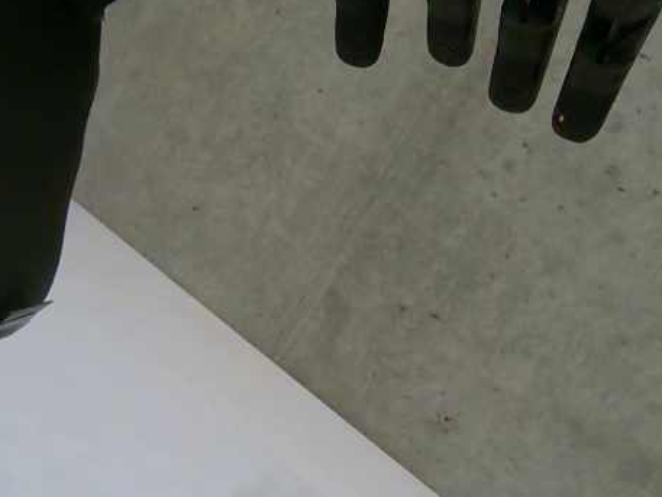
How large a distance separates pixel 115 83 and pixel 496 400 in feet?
2.21

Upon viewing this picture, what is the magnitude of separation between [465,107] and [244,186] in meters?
0.29

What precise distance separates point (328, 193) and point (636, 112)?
0.35m

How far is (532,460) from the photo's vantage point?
612 millimetres

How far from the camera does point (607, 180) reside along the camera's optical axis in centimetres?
59.7

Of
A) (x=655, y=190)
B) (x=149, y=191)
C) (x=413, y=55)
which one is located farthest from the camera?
(x=149, y=191)

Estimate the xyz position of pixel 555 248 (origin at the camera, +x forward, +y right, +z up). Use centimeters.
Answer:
(61.3, 24.3, 0.0)

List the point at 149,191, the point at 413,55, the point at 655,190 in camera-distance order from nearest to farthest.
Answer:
the point at 655,190 < the point at 413,55 < the point at 149,191

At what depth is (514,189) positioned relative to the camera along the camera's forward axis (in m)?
0.63

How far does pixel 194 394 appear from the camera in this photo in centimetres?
54.0

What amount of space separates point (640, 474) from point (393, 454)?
264 mm

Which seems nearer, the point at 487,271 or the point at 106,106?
the point at 487,271

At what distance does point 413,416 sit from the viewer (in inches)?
26.03

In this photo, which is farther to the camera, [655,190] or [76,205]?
[76,205]

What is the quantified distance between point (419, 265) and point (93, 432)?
0.39 metres

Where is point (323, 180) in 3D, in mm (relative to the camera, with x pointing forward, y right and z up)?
(712, -9, 84)

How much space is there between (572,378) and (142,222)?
59.0 cm

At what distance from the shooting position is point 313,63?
0.72 m

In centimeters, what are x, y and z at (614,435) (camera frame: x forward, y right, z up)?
(58.4, 29.7, -19.6)

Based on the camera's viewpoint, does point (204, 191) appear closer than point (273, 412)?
No

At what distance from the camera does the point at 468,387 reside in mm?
640

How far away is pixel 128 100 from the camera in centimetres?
82.4

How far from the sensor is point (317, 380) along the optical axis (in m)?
0.70
